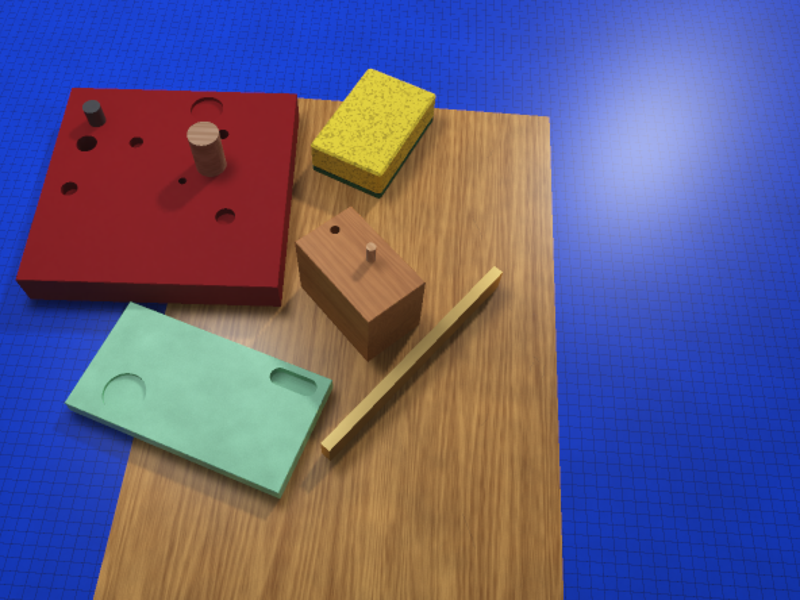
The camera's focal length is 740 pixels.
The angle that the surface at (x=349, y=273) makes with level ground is 0°.
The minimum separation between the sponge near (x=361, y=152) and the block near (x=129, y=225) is 1.7 cm.
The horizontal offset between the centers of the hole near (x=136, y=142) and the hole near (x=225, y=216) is 11.6 cm.
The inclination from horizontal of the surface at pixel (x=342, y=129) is 0°.
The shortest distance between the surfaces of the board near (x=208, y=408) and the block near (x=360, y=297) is 3.4 cm.
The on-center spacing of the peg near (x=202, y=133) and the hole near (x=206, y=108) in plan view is 6.5 cm.
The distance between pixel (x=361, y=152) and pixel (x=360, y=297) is 16.7 cm.
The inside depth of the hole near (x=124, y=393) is 0.3 cm.
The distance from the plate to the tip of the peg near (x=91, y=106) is 1.8 cm.
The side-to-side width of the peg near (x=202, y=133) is 2.6 cm.
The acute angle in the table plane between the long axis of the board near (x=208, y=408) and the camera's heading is 73°.
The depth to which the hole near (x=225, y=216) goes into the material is 0.8 cm.
